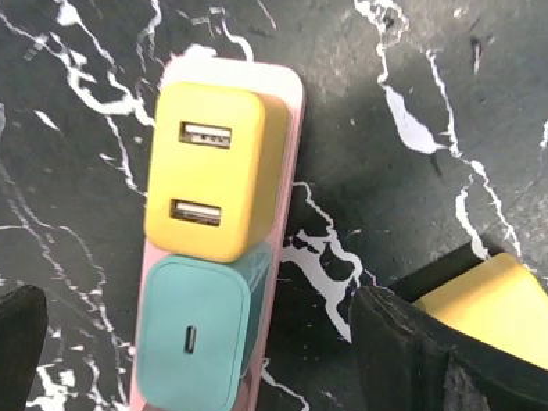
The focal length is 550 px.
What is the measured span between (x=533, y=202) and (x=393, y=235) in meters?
0.046

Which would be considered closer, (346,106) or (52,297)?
(346,106)

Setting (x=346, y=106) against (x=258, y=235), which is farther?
(x=346, y=106)

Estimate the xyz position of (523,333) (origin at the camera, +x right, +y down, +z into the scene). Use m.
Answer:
(0.074, 0.038, 0.166)

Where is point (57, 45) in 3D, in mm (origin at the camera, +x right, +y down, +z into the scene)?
(-80, -60, 199)

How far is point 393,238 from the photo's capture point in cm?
19.4

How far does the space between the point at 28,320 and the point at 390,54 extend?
0.449 ft

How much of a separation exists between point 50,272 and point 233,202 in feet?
0.413

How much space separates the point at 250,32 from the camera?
0.621ft

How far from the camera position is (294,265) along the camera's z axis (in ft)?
0.657

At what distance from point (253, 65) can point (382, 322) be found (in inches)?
4.14

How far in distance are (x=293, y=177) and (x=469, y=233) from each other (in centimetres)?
6.3

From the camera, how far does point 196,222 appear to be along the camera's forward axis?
0.126m

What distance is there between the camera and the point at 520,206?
186mm

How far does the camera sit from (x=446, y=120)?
0.185m

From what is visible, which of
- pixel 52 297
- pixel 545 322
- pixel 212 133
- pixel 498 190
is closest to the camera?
pixel 212 133

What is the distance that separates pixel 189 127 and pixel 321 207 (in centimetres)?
8.2

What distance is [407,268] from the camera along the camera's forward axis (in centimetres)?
19.5

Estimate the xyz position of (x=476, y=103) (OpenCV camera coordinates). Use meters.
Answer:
(0.065, -0.033, 0.183)

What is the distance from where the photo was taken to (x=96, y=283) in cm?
21.3

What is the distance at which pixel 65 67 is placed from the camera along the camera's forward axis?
0.200 meters

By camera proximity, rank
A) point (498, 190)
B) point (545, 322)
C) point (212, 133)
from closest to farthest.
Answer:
point (212, 133), point (545, 322), point (498, 190)

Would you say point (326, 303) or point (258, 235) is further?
point (326, 303)
